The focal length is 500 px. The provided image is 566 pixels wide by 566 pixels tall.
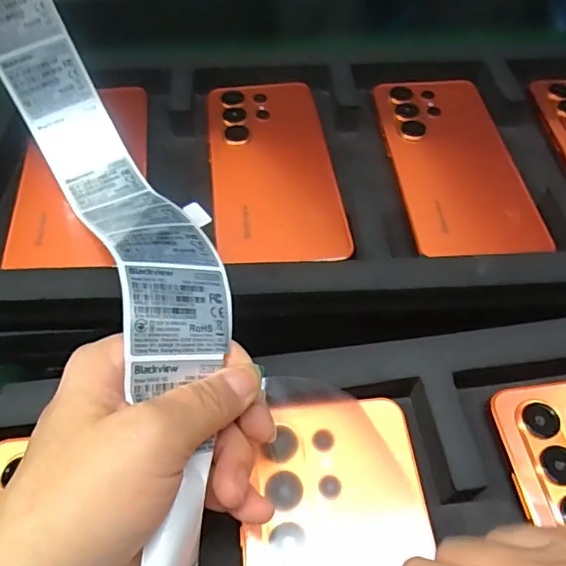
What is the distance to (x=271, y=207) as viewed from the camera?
0.996 ft

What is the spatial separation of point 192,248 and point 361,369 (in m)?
0.093

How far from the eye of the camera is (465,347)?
237 mm

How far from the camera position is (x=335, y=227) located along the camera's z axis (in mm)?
293

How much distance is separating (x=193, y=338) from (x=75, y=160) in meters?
0.172

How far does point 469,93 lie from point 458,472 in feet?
0.894

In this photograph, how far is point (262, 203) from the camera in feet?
1.000

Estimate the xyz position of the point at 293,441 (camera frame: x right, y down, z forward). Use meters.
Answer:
(0.005, 0.071, 0.225)

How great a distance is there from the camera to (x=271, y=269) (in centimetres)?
26.6

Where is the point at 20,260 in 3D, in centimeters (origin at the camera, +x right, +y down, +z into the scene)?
(-14.3, -1.2, 27.5)

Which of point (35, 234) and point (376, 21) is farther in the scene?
point (376, 21)

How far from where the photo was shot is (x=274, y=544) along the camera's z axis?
0.668 ft

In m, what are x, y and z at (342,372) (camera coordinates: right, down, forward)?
(0.027, 0.041, 0.228)

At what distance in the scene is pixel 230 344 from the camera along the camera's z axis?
0.200 metres

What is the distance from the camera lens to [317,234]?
0.291 meters

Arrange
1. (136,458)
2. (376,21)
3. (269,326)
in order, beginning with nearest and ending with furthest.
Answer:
(136,458) → (269,326) → (376,21)

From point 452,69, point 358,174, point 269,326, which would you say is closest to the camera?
point 269,326

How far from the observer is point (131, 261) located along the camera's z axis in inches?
7.42

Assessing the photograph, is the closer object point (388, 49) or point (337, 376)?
point (337, 376)

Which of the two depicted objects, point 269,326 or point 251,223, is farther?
point 251,223

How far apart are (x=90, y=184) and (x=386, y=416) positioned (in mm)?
210

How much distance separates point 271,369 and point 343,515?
68 millimetres
